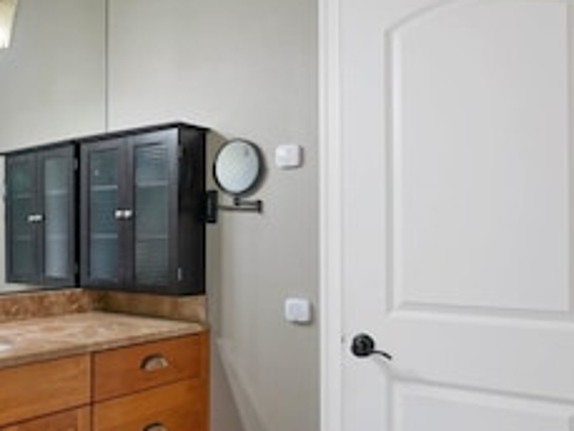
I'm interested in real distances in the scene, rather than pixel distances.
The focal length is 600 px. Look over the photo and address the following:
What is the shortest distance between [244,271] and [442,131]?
0.83 meters

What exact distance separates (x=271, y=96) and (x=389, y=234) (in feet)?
2.16

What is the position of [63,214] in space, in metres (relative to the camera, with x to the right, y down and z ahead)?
(-0.99, 0.00, 2.45)

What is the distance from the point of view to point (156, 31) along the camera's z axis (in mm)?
2514

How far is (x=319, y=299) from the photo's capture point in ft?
6.83

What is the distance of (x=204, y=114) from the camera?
235 centimetres

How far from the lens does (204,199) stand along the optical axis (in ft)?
7.59

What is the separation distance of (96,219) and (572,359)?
170cm

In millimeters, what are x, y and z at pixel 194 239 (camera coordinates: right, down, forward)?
(-385, 97, 2279)

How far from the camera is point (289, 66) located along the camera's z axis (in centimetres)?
218

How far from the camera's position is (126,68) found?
8.50 feet

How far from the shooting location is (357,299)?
201cm

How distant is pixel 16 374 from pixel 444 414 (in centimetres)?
125

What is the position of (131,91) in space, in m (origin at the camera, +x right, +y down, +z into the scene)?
(-0.71, -0.54, 2.57)

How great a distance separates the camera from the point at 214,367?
229cm

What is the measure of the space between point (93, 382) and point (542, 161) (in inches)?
56.3

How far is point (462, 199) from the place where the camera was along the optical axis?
1.87m
